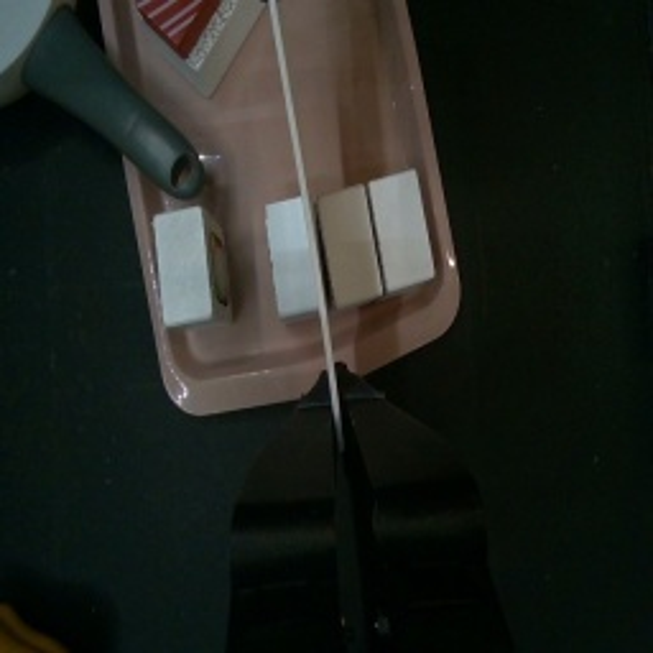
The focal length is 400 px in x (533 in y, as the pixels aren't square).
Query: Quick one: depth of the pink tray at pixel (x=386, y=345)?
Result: around 7.9 inches
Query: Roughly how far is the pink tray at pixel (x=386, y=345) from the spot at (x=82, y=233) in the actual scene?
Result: around 6.5 inches
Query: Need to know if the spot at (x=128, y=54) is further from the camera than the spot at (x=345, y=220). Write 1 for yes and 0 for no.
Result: 1
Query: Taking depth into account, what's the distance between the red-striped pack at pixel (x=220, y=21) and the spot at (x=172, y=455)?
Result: around 6.5 inches
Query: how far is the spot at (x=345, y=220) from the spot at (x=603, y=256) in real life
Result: around 5.8 inches
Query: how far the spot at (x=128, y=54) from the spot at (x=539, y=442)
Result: around 10.4 inches
